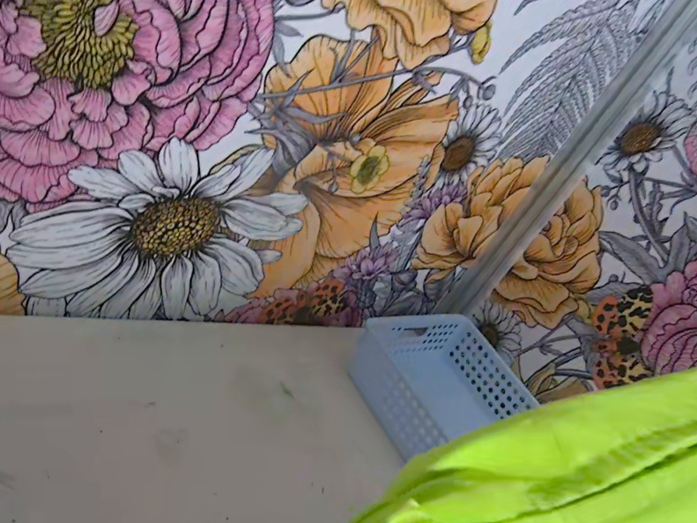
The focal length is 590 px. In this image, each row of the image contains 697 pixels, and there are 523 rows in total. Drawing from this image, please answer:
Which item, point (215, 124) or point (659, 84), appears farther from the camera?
point (659, 84)

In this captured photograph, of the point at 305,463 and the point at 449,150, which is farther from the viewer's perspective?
the point at 449,150

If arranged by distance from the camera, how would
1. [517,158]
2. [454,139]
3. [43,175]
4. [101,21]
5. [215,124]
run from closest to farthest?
[101,21], [43,175], [215,124], [454,139], [517,158]

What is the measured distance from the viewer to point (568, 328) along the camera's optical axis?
3.111ft

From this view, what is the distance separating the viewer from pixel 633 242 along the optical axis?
894 millimetres

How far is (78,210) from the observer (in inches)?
24.01

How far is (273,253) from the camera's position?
0.79 m

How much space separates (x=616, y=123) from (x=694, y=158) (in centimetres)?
12.3

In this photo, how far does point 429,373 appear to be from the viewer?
964mm

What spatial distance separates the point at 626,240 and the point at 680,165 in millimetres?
111

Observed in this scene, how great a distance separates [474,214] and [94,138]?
58.6 centimetres

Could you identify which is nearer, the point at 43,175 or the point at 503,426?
the point at 503,426

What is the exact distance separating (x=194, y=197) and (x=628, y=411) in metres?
0.55

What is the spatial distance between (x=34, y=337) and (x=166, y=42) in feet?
1.05

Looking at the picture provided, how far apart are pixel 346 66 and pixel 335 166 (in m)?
0.12

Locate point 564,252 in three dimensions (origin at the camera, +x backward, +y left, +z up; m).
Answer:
(-0.969, -0.334, 0.007)

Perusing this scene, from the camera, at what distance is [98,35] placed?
1.722 ft

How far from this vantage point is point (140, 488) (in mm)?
546

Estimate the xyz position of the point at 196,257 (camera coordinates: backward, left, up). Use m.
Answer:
(-0.728, 0.190, 0.002)

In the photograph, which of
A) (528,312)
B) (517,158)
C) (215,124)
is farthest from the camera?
(528,312)

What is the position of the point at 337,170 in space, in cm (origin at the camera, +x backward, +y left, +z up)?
(-75.8, 1.7, 10.1)

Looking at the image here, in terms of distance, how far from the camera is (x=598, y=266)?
0.93 metres

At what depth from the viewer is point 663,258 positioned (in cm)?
86.1
